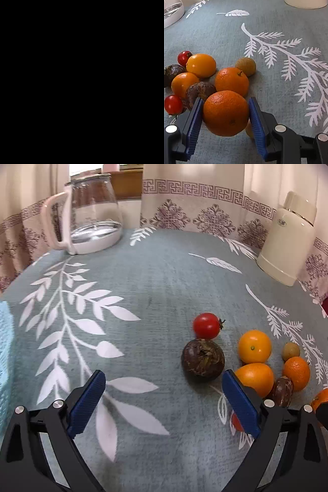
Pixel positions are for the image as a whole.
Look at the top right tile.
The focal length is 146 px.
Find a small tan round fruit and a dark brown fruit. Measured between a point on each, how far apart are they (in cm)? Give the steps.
Small tan round fruit: pixel (245, 66), depth ~ 18.6 cm
Dark brown fruit: pixel (200, 91), depth ~ 16.5 cm
Offset across the image ~ 6.2 cm
Depth offset = 18.6 - 16.5 = 2.1 cm
Total distance = sqrt(offset across the image**2 + depth offset**2) = sqrt(6.2**2 + 2.1**2) = 6.5 cm
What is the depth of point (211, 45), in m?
0.286
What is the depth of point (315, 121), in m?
0.120
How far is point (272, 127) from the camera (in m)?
0.079
